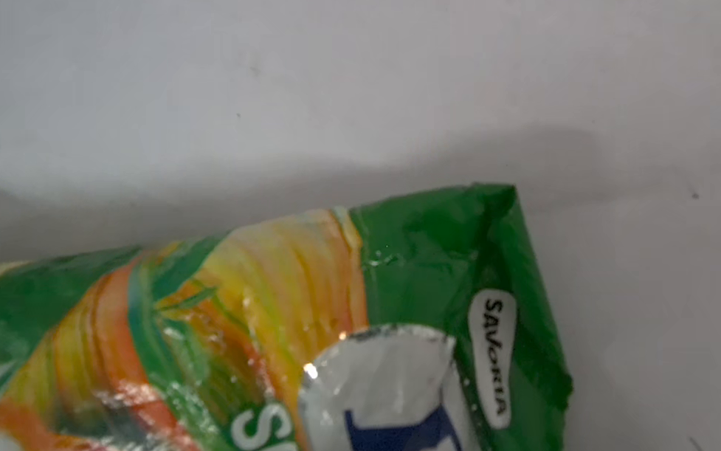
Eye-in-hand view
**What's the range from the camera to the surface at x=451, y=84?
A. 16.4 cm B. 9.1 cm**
B.

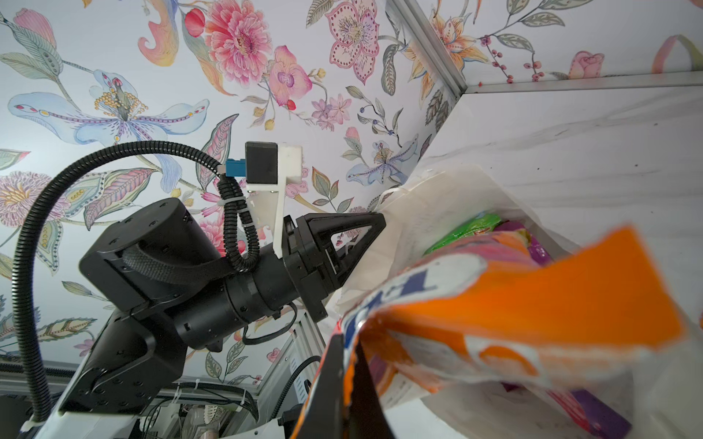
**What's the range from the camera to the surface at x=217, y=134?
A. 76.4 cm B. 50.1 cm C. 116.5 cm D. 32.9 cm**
B.

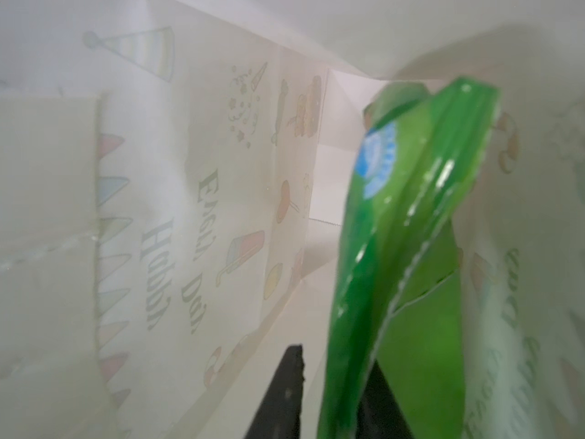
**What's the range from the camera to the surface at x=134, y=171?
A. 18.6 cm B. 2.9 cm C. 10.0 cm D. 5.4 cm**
C.

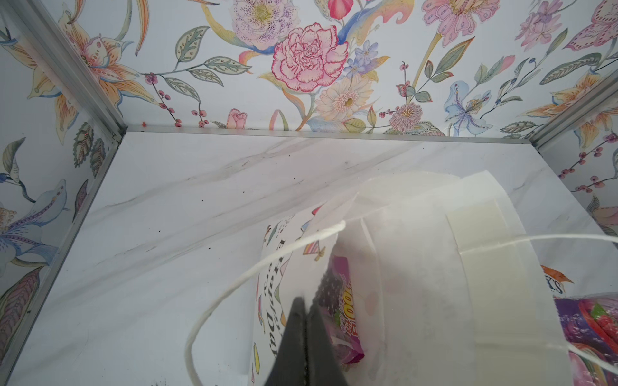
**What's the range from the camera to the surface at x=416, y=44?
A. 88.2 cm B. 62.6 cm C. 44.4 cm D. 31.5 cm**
C.

